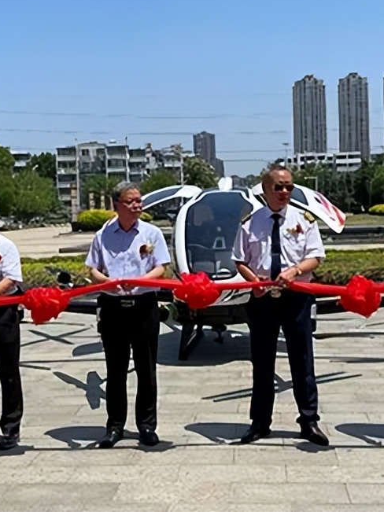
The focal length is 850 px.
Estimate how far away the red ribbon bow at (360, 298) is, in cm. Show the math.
Edge pixels: (344, 289), (379, 306)
True span ≈ 27.1 cm
Span in pixels = sqrt((379 - 344)^2 + (306 - 289)^2) = 39 px
Distance from the camera = focal length * true span / span in pixels = 850 * 27.1 / 39 = 590.6 cm
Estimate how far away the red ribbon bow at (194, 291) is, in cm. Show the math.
Edge pixels: (180, 276), (215, 301)
True span ≈ 30.0 cm
Span in pixels = sqrt((215 - 180)^2 + (301 - 276)^2) = 43 px
Distance from the camera = focal length * true span / span in pixels = 850 * 30.0 / 43 = 593.0 cm
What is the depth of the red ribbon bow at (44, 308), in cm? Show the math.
Edge pixels: (23, 302), (69, 302)
True span ≈ 32.3 cm
Span in pixels = 69 - 23 = 46 px
Distance from the camera = focal length * true span / span in pixels = 850 * 32.3 / 46 = 596.8 cm
